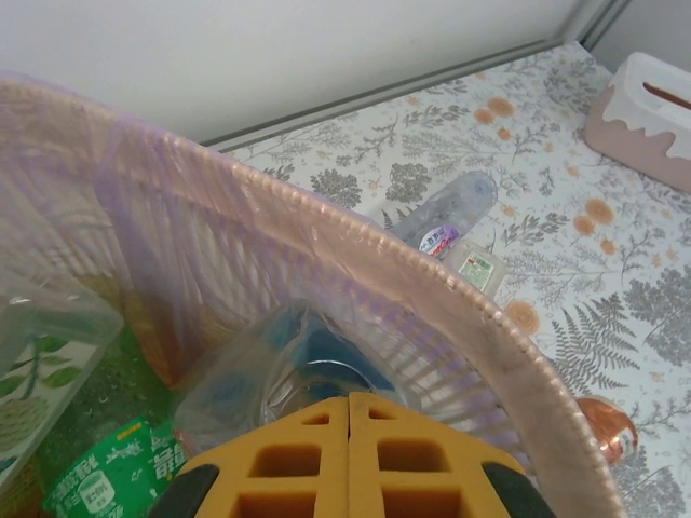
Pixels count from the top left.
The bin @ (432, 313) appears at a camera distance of twelve centimetres.
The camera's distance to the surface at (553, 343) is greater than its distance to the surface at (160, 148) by thirty-four centimetres.
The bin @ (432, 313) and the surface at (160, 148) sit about nine centimetres from each other.
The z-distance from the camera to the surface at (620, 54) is seventy-seven centimetres.
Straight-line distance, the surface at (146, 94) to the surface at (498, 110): forty-seven centimetres.
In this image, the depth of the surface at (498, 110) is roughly sixty-one centimetres.
